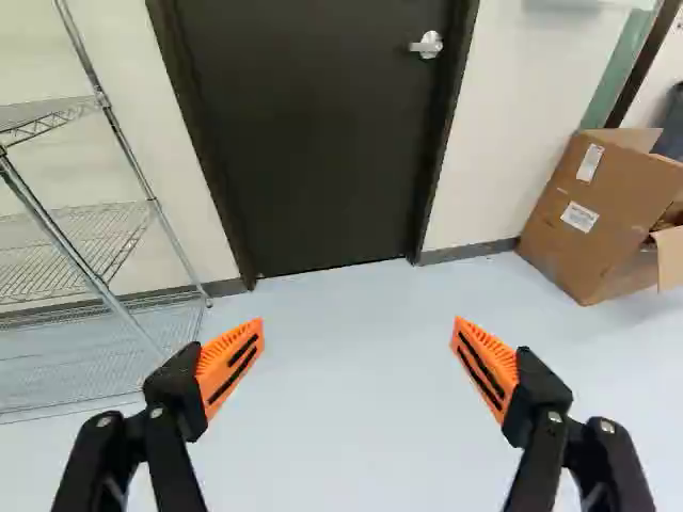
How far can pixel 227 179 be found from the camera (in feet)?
3.373

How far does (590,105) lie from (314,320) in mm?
1597

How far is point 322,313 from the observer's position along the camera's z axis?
1189 mm

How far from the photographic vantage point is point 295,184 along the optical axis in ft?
3.637

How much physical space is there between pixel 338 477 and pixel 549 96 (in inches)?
64.10

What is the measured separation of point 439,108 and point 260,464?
1408 mm

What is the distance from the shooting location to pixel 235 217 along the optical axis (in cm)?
110.0

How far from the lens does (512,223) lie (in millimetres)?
1491

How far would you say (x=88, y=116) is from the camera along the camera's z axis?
0.783 m

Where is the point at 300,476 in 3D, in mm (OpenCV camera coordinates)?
(-149, 620, 735)

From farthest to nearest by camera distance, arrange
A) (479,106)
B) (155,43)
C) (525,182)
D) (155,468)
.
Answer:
(525,182)
(479,106)
(155,43)
(155,468)

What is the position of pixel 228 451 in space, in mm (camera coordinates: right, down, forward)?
(-380, 580, 777)

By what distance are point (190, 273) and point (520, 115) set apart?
1.596 meters

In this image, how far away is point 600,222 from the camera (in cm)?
110.7

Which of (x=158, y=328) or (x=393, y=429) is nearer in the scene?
(x=393, y=429)

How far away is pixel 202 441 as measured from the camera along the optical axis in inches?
31.44

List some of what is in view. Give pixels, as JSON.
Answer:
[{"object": "wire shelf rack", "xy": [101, 241]}]

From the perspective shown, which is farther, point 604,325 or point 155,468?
point 604,325
